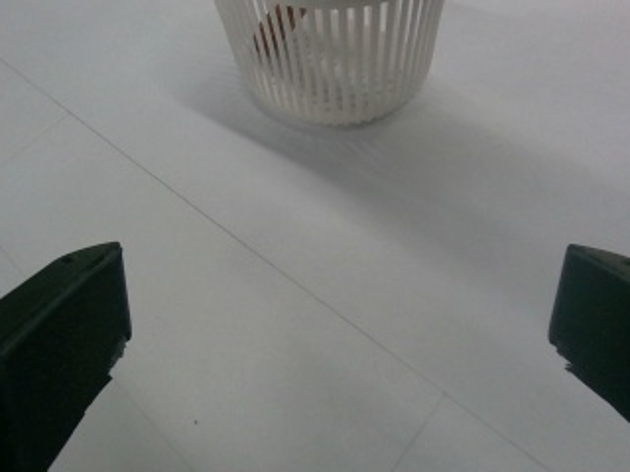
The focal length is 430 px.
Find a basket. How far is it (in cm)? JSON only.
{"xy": [335, 67], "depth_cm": 22.2}
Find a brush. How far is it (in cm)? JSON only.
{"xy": [276, 30], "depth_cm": 21.2}
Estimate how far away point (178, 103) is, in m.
0.298
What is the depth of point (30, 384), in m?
0.061
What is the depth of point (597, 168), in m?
0.226
